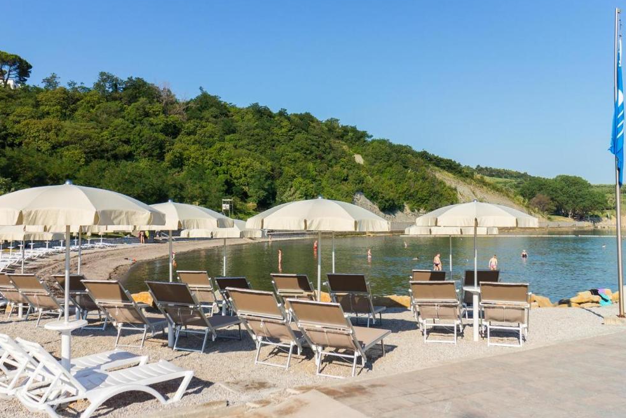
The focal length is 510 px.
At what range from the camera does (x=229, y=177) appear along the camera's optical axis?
235 ft

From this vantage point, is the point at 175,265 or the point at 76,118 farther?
the point at 76,118

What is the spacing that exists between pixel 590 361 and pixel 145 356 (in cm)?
478

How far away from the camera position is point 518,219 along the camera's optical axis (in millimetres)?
7901

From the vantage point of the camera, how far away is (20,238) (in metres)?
14.4

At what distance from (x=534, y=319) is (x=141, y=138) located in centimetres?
6918

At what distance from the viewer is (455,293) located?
708cm

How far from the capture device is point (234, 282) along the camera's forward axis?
8.41 m

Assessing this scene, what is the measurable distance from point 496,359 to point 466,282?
327 centimetres

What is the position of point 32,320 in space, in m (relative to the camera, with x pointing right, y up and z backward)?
(-4.79, -1.90, -8.71)

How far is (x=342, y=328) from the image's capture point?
527 cm

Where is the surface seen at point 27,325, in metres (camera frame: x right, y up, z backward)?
(-4.61, -1.87, -8.23)

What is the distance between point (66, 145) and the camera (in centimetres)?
6176

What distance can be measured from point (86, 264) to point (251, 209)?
46460mm

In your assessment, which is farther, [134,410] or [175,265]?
[175,265]

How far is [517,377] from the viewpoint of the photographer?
508 cm

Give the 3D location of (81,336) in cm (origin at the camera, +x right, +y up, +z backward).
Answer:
(-334, -184, -735)

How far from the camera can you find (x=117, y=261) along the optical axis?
93.7ft

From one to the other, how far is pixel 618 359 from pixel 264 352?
409cm

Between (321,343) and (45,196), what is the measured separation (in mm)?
3138

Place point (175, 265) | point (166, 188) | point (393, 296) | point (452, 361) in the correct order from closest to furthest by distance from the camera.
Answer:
point (452, 361)
point (393, 296)
point (175, 265)
point (166, 188)

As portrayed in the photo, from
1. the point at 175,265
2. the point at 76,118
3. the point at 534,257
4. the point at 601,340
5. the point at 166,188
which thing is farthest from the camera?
the point at 76,118

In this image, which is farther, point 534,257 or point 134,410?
point 534,257
